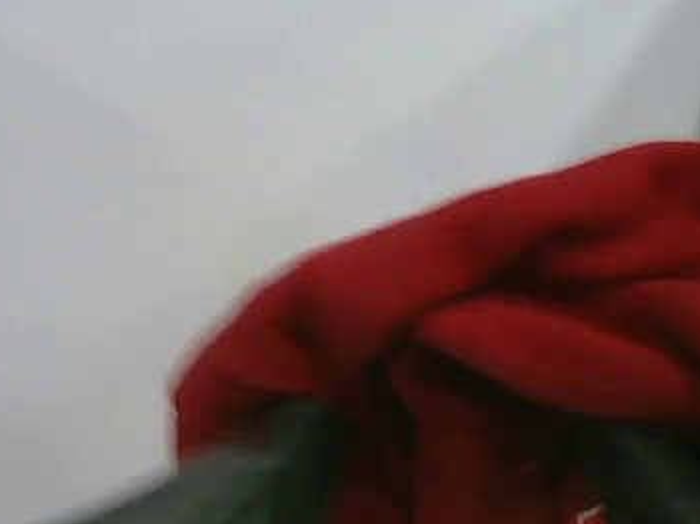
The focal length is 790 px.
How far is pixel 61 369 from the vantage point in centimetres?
64.9

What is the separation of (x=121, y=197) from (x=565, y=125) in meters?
0.446

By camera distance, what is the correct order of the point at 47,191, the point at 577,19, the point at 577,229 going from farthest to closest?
the point at 577,19, the point at 47,191, the point at 577,229

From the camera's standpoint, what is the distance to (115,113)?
1.971 feet

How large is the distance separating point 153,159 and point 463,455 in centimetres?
54.1

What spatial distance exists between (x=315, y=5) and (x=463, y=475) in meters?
0.573

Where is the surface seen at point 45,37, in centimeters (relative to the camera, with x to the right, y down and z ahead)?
(-20.2, -15.0, 56.3)

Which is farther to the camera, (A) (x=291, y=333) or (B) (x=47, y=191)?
(B) (x=47, y=191)

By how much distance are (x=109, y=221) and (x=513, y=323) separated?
55.7cm

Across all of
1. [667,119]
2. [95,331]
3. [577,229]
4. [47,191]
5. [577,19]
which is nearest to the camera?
[577,229]

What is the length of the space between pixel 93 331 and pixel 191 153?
0.160 m

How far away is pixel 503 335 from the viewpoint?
0.352 ft

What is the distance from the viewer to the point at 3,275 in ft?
1.981

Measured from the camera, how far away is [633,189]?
0.351ft

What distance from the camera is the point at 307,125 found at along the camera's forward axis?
0.672m

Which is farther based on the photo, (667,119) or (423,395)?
(667,119)

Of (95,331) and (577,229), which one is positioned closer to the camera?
(577,229)

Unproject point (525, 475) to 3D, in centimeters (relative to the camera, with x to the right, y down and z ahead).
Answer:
(2.7, 3.3, 11.9)

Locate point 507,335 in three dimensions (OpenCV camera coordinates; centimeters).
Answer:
(2.2, 1.0, 10.7)

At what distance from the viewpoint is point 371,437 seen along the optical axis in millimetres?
123

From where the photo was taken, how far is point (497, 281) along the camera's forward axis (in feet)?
0.371

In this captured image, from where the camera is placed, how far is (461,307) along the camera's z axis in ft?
0.367
